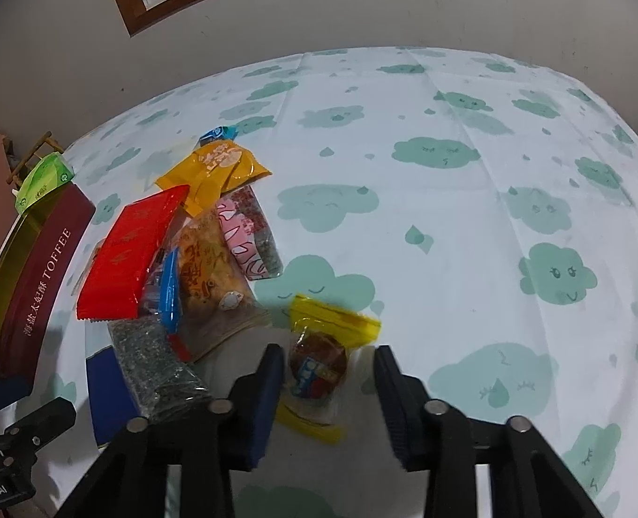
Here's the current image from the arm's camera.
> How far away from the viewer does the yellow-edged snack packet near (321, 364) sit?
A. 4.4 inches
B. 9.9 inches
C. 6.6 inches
A. 4.4 inches
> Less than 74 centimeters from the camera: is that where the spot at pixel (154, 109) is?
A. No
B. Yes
B. Yes
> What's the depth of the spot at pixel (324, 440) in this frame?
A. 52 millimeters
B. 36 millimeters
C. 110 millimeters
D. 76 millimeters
C. 110 millimeters
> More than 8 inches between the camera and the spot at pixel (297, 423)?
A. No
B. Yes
A. No
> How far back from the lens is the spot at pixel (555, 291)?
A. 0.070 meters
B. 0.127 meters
B. 0.127 meters
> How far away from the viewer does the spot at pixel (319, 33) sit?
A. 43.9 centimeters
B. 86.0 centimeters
B. 86.0 centimeters
